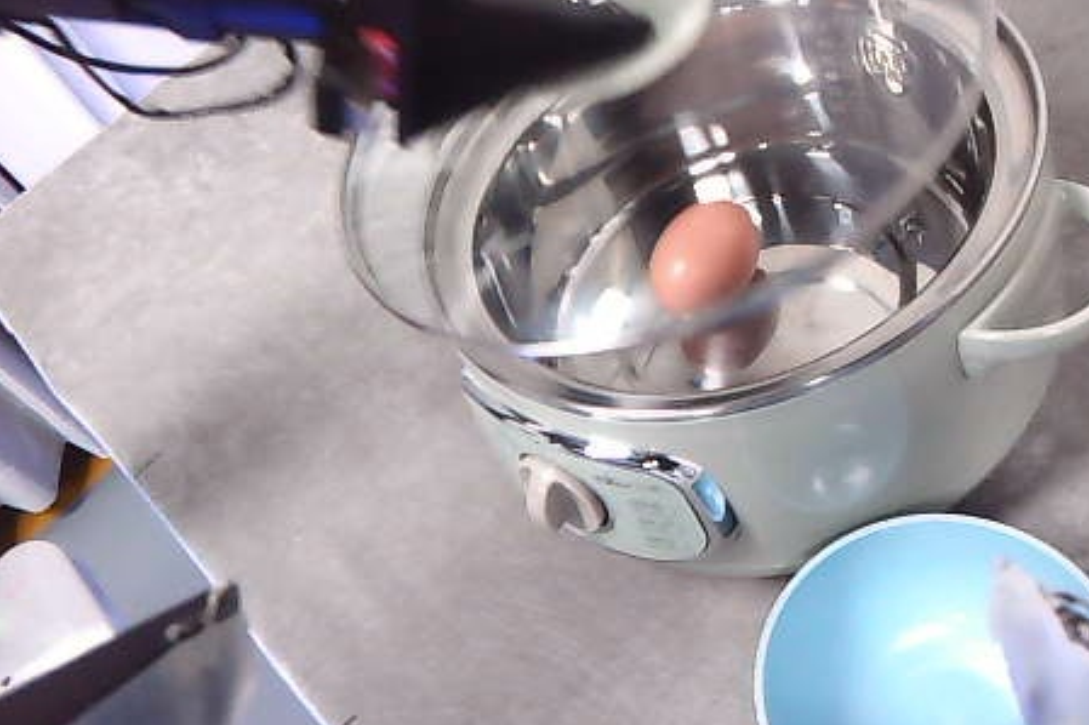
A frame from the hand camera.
[request] For the brown egg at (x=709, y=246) to end up at the lid, does it shift right or left?
[reply] left
[request] Is the brown egg under 3.3 centimetres across? Yes or no?
[reply] no
